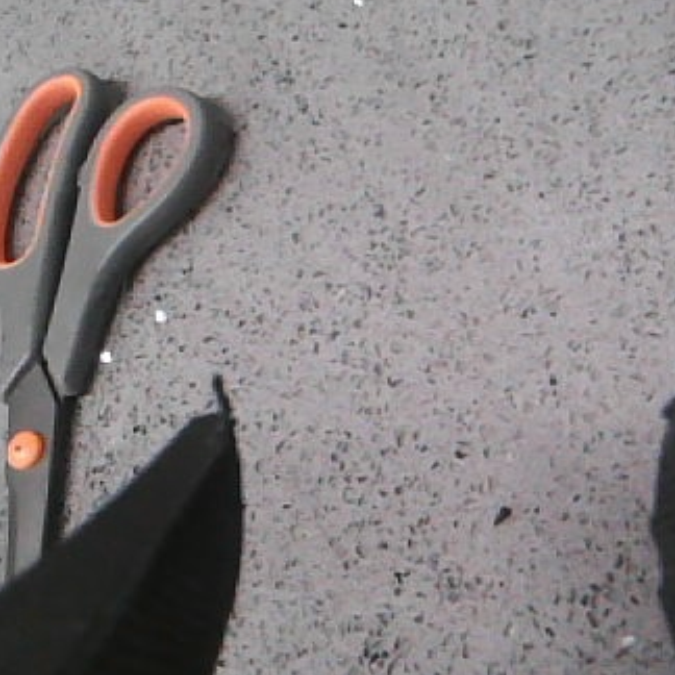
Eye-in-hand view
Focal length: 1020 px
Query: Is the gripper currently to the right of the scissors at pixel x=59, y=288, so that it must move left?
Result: Yes.
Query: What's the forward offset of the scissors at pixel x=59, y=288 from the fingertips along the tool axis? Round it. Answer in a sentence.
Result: The forward offset of the scissors at pixel x=59, y=288 from the gripper's fingertips along the approach axis is 17 cm.
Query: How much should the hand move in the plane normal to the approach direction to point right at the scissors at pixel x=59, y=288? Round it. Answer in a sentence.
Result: To line the gripper up with the scissors at pixel x=59, y=288 in its own frame, it should move 11 cm to the left and 5 cm down.
